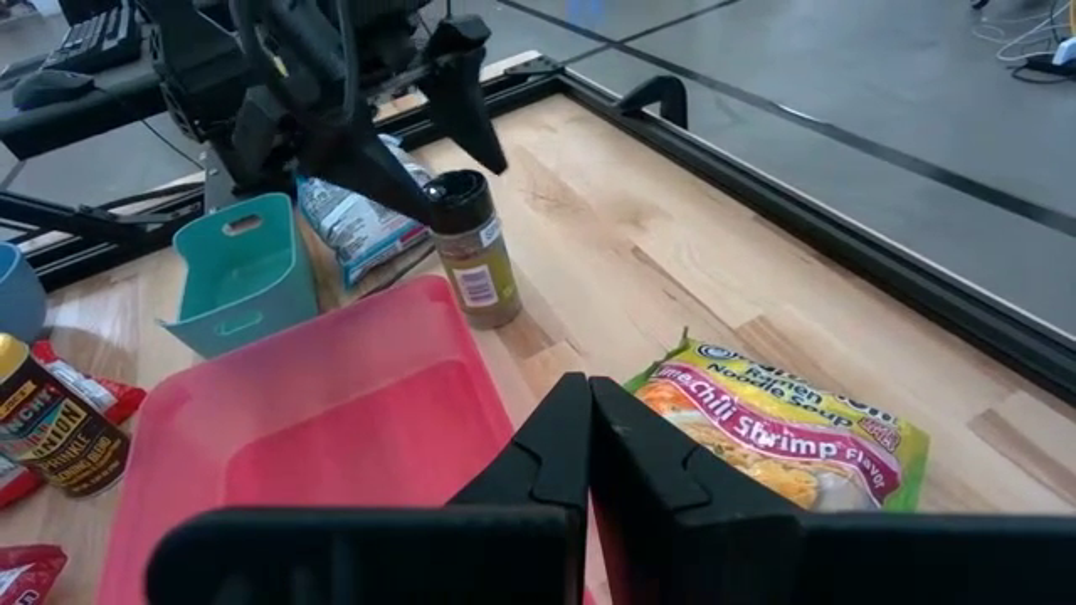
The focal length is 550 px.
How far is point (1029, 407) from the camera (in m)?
0.280
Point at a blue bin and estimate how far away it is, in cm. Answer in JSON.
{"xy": [244, 318], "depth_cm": 38.6}
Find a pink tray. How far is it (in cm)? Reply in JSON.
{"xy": [345, 414], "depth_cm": 36.3}
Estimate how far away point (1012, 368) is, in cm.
29.6
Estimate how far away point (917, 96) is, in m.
2.241
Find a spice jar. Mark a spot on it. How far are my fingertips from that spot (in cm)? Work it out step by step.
Where the fingertips would meet: at (591, 399), depth ≈ 10.9 cm
Spice jar: at (464, 224), depth ≈ 33.8 cm
Ahead = object depth − fingertip depth = 33.8 − 10.9 = 22.9 cm
Right of the fingertips ≈ -5.6 cm
Down from the fingertips ≈ -6.9 cm
Distance = √(ahead² + right² + down²) = √(22.9² + (-5.6)² + (-6.9)²) = 24.6 cm
